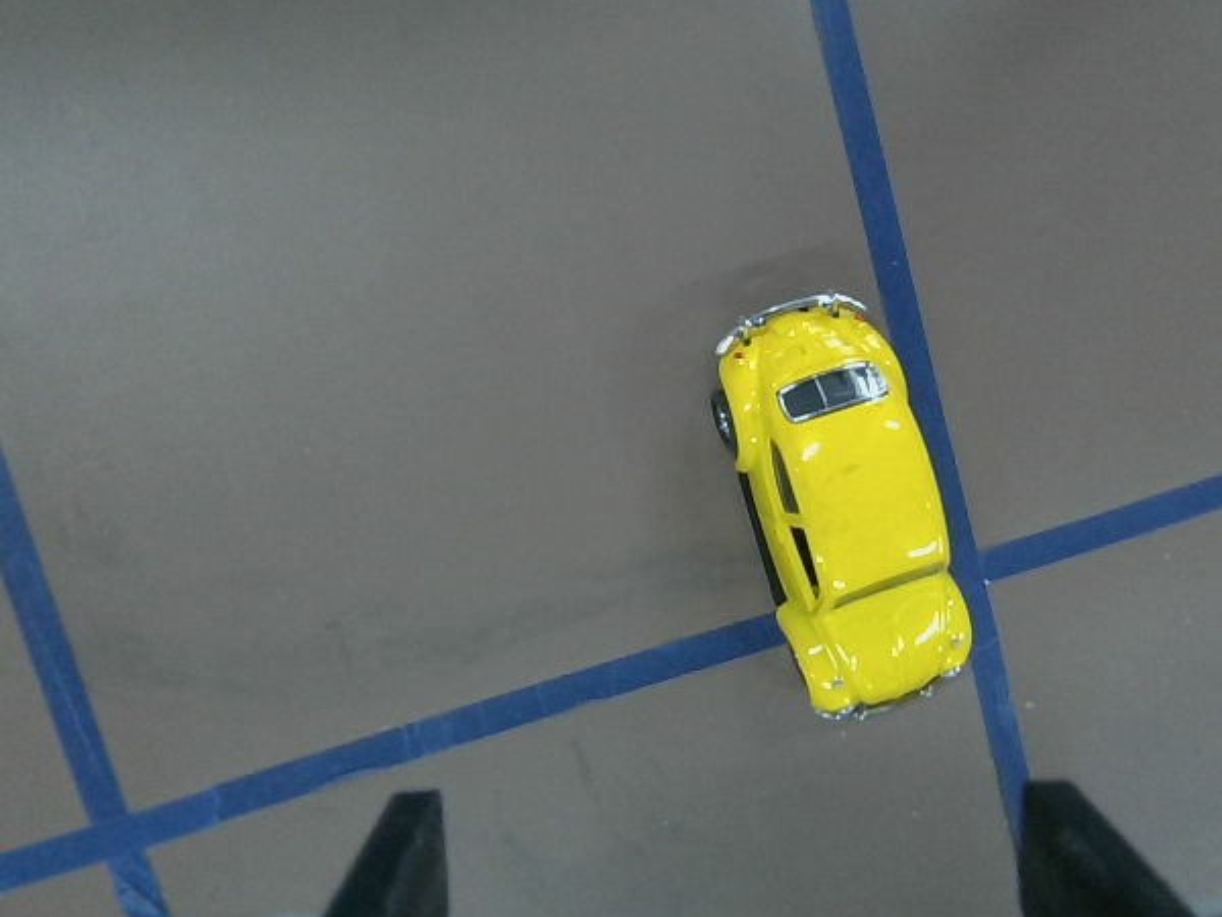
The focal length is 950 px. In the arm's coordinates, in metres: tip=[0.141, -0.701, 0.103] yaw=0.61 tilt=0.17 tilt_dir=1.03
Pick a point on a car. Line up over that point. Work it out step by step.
Car: at (817, 424)
Where the gripper would land: (642, 661)
Gap right in the image ≈ 0.038 m
Gap up in the image ≈ 0.064 m
Image right, in the arm's axes = (cos(yaw), sin(yaw)) = (cos(0.61), sin(0.61)) = (0.820, 0.573)
Image up, in the arm's axes = (-sin(yaw), cos(yaw)) = (-0.573, 0.820)
Move = gap right · image right + gap up · image up = 0.038 · (0.820, 0.573) + 0.064 · (-0.573, 0.820) = (-0.006, 0.074) m
New position = tip + move = (0.141, -0.701) + (-0.006, 0.074) = (0.135, -0.627) m
Length of the move = √((-0.006)² + 0.074²) = 0.074 m
Lined up to begin with (within 0.02 m)? 0.074 ≥ 0.02, so no
